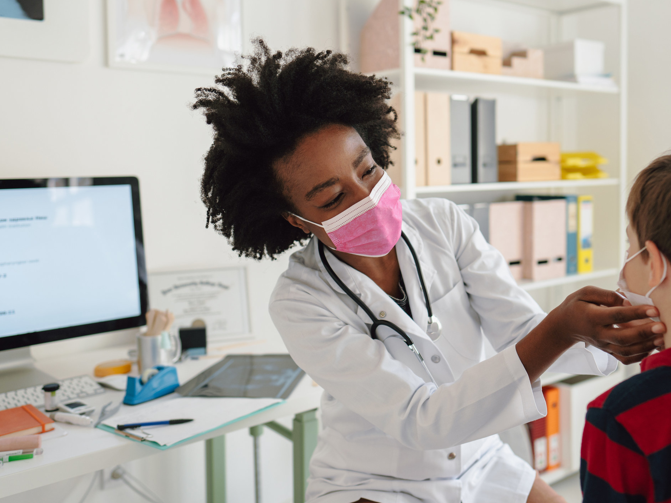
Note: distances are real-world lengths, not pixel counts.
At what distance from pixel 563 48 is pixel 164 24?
159 cm

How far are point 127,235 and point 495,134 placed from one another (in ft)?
4.48

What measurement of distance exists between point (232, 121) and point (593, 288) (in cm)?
75

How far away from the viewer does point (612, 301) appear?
92 cm

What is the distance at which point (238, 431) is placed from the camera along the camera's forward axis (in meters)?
2.26

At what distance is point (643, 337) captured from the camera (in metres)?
0.87

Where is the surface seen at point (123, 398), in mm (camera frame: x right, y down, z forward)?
(-474, 330, 1557)

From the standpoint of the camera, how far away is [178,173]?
2.09m

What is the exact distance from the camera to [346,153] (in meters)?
1.27

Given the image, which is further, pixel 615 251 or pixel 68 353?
pixel 615 251

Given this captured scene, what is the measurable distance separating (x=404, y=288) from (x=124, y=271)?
2.51ft

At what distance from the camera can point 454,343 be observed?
1359 mm

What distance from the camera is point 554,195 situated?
2738 millimetres

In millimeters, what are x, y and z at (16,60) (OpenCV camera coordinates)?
(-842, -512, 1821)

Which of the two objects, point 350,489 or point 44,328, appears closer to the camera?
point 350,489

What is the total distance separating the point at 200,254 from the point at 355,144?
3.31 feet

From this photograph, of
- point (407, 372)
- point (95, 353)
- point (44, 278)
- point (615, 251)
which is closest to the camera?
point (407, 372)

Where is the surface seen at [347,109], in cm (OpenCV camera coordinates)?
(3, -29, 133)

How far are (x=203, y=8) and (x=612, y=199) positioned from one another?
1962 mm

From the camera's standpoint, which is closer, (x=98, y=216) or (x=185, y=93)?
(x=98, y=216)

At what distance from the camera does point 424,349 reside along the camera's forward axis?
1275 mm

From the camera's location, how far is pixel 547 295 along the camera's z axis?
312 cm

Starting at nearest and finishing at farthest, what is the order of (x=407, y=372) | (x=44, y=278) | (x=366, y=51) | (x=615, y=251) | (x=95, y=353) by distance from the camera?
1. (x=407, y=372)
2. (x=44, y=278)
3. (x=95, y=353)
4. (x=366, y=51)
5. (x=615, y=251)
